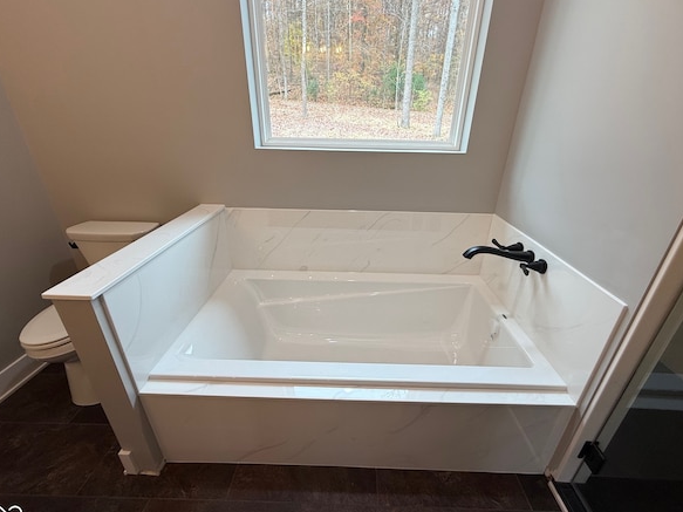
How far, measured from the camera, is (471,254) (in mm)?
1254

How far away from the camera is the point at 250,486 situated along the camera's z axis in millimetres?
1172

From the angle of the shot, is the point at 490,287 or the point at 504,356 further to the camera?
the point at 490,287

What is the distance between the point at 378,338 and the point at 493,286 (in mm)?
695

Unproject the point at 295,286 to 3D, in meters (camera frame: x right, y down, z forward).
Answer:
(-0.26, 0.17, 1.78)

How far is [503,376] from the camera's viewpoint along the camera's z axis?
1.10 meters

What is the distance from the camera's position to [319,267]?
185 centimetres

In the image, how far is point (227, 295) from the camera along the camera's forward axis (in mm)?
1644

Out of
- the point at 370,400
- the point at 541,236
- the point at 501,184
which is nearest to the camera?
the point at 370,400

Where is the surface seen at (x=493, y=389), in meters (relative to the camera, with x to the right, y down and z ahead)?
(0.54, 0.47, 1.07)

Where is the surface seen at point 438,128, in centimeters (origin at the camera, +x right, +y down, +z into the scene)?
(53, -69, 165)

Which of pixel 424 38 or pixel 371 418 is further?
pixel 424 38

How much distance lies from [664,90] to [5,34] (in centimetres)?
249

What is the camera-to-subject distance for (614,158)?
3.00 feet

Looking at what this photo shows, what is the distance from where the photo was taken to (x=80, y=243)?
1633 mm

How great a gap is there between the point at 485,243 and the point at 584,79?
887 millimetres

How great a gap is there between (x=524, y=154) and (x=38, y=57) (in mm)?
2303

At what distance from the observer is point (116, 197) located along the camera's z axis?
1.74m

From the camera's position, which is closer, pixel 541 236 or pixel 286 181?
pixel 541 236

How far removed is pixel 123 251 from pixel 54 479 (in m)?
0.92

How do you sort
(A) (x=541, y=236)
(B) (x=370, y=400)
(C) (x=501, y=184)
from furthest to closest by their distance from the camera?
(C) (x=501, y=184)
(A) (x=541, y=236)
(B) (x=370, y=400)

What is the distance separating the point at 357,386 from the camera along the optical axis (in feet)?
3.57

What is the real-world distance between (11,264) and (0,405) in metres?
0.69
